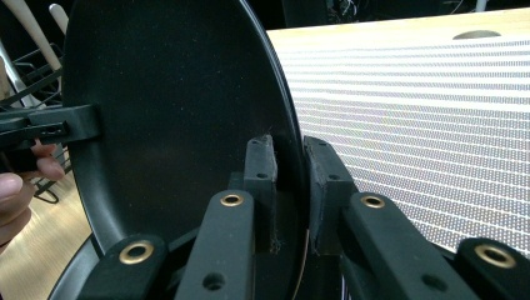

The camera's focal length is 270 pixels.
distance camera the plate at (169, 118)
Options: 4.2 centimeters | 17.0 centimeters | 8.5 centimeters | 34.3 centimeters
17.0 centimeters
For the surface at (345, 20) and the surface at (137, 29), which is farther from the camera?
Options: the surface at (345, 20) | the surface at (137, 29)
the surface at (345, 20)
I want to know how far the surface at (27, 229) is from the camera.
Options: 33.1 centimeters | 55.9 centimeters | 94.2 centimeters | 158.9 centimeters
33.1 centimeters
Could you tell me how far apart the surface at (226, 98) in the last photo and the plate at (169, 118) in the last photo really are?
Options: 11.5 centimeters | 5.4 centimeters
5.4 centimeters
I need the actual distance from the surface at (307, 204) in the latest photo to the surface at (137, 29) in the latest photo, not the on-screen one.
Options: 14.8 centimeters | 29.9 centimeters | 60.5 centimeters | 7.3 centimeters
14.8 centimeters
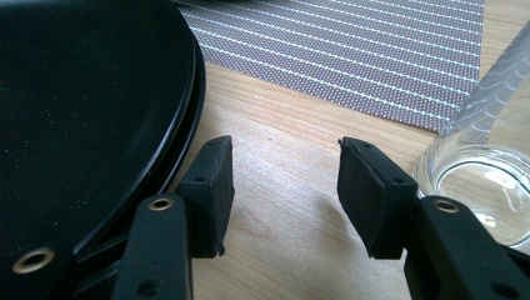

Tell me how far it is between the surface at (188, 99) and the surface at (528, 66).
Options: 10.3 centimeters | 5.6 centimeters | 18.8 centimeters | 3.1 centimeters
10.3 centimeters
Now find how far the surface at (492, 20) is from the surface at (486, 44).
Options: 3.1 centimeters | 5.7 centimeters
3.1 centimeters
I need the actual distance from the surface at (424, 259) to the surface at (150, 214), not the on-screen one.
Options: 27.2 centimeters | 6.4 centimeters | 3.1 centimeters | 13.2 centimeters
6.4 centimeters
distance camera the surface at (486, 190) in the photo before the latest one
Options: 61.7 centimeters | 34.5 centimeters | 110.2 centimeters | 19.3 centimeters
19.3 centimeters
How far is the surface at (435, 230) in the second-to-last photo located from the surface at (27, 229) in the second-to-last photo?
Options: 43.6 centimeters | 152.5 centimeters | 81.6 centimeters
43.6 centimeters
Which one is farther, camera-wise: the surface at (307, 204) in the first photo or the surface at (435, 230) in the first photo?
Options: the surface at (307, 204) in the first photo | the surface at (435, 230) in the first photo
the surface at (435, 230) in the first photo
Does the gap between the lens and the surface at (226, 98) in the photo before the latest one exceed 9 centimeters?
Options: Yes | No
Yes
